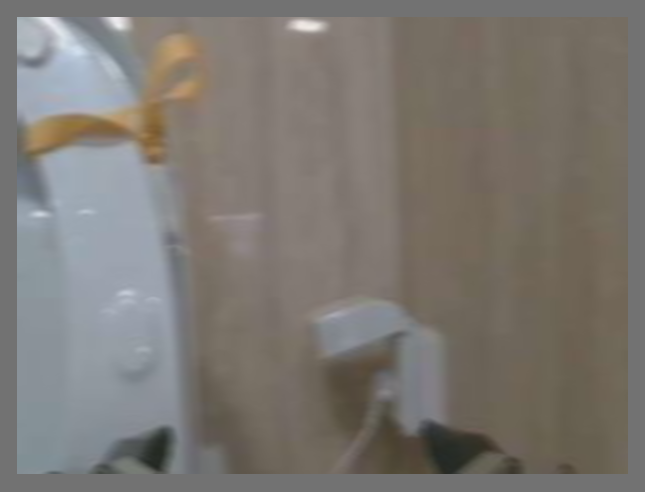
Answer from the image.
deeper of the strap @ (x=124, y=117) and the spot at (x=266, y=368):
the spot at (x=266, y=368)
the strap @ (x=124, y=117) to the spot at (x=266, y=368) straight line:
0.368 m
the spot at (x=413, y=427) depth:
0.666 m
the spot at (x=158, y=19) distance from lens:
0.742 m
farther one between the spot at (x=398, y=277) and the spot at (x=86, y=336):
the spot at (x=398, y=277)
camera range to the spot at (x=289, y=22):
0.768 m
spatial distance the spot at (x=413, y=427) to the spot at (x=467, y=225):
0.200 m
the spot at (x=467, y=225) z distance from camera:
0.618 m
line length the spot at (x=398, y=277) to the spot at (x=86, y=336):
0.476 m
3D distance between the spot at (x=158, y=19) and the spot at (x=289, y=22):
0.185 m
